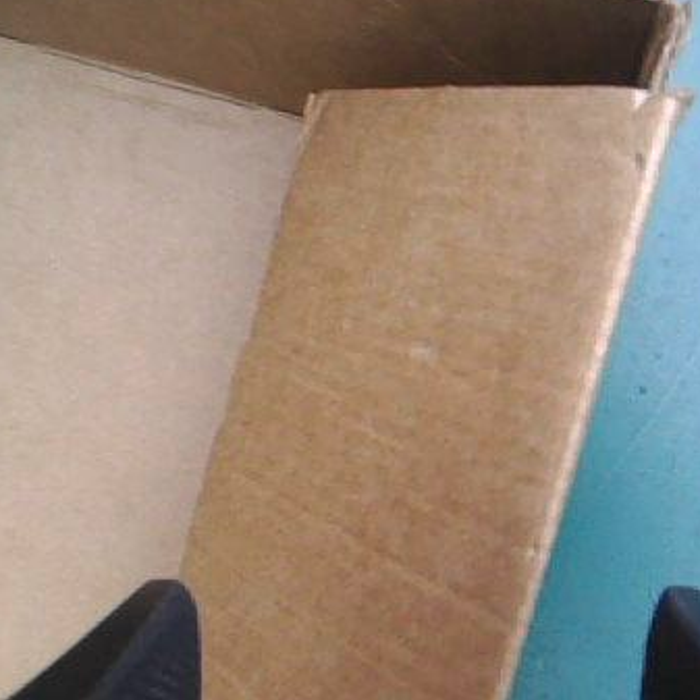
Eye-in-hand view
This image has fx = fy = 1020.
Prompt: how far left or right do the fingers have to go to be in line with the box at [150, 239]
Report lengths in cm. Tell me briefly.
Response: 7 cm left to line up with the box.

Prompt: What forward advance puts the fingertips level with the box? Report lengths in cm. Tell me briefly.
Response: Roughly 17 cm ahead of the tips.

